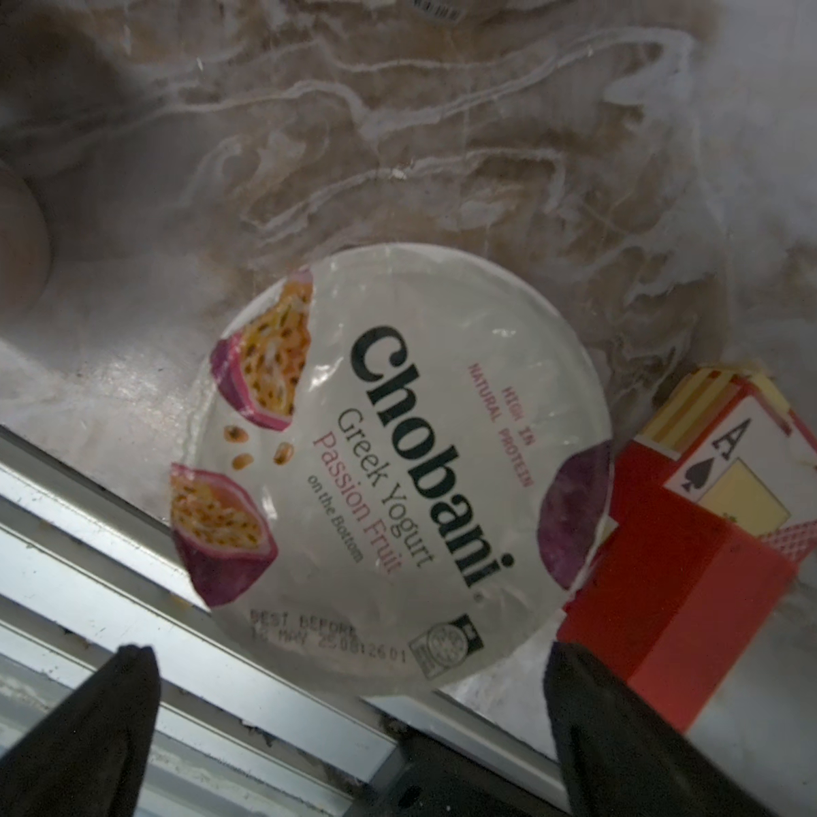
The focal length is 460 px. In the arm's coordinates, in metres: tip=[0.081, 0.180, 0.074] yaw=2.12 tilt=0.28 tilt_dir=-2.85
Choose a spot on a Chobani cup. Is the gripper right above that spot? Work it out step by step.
Chobani cup: pixel (389, 478)
Spot straight below the gripper: (354, 630)
Error right in the image ≈ 0.008 m
Error up in the image ≈ 0.034 m
Image right, in the arm's axes = (cos(yaw), sin(yaw)) = (cos(2.12), sin(2.12)) = (-0.522, 0.853)
Image up, in the arm's axes = (-sin(yaw), cos(yaw)) = (-0.853, -0.522)
Move = error right × image right + error up × image up = 0.008 × (-0.522, 0.853) + 0.034 × (-0.853, -0.522) = (-0.033, -0.011) m
Goal = tip + move = (0.081, 0.180) + (-0.033, -0.011) = (0.048, 0.169) m
Distance to move = √((-0.033)² + (-0.011)²) = 0.035 m
Lined up (within 0.02 m)? 0.035 ≥ 0.02, so no
